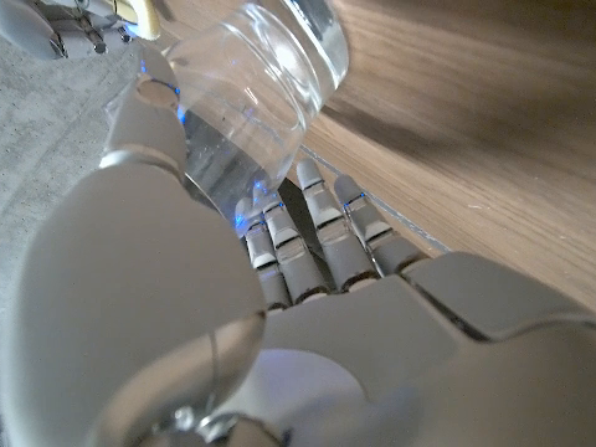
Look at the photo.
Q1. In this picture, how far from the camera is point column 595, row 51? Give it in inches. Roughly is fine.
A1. about 3 inches

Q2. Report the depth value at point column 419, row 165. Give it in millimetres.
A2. about 190 millimetres

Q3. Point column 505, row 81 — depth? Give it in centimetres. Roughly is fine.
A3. about 10 centimetres

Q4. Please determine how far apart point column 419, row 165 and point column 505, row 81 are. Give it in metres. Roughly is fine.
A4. about 0.09 metres

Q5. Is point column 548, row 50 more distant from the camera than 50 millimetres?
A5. yes

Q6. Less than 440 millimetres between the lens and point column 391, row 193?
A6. yes

